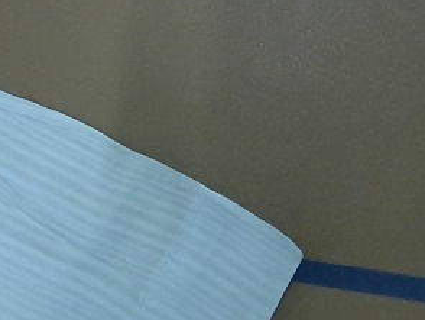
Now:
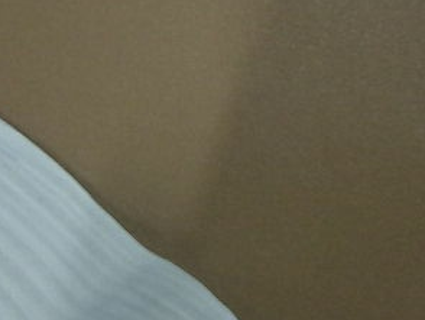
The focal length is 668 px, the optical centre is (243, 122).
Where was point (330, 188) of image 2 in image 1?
[239, 107]
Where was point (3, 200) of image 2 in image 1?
[66, 152]
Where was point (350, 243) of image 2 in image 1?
[256, 133]
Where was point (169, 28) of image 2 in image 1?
[136, 44]
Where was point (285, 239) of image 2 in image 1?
[221, 139]
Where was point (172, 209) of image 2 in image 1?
[157, 137]
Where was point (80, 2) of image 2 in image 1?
[86, 41]
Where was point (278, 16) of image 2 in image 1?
[192, 25]
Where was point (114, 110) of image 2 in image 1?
[116, 93]
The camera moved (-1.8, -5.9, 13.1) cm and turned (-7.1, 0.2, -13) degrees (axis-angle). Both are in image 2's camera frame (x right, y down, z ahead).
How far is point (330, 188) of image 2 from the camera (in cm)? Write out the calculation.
In image 1: (239, 107)
Lens distortion: small
With the camera's turn undone = (239, 107) rotated by (7.1, -0.2, 13) degrees = (250, 23)
Parallax in y = 23 - 188 = -165 px
Pixels from centre = 23 - 122 = -99 px
Depth = (focal length * move down - pixels from centre * move ahead) / parallax = (668 * (-5.9) - (-99) * 13.1) / (-165) = (-3941.2 - (-1296.9)) / (-165) = -2644.3 / (-165) = 16.0 cm
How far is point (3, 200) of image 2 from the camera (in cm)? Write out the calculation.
In image 1: (66, 152)
Lens distortion: small
With the camera's turn undone = (66, 152) rotated by (7.1, -0.2, 13) degrees = (70, 29)
Parallax in y = 29 - 200 = -171 px
Pixels from centre = 29 - 122 = -93 px
Depth = (focal length * move down - pixels from centre * move ahead) / parallax = (668 * (-5.9) - (-93) * 13.1) / (-171) = (-3941.2 - (-1218.3)) / (-171) = -2722.9 / (-171) = 15.9 cm
